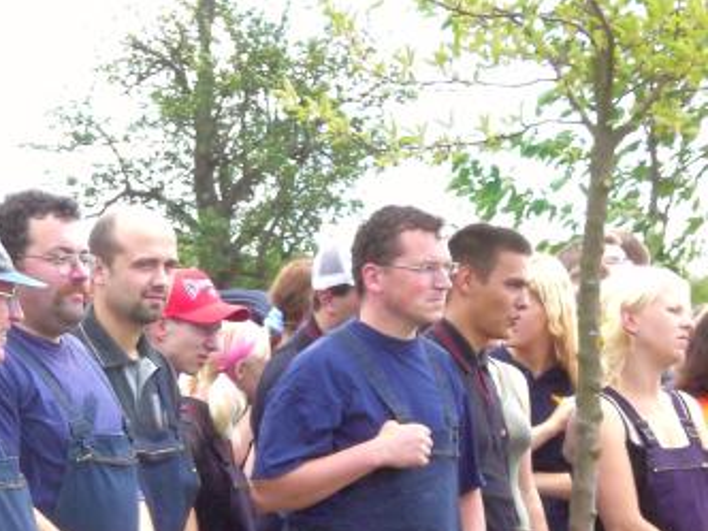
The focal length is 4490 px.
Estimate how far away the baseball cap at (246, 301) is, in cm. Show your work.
Endpoints: (219, 289), (266, 319)
True size ≈ 15.3 cm
Size in the image = √((266 − 219)² + (319 − 289)²) = 56 px
Distance = focal length × true size ÷ size in the image = 4490 × 15.3 ÷ 56 = 1226.7 cm
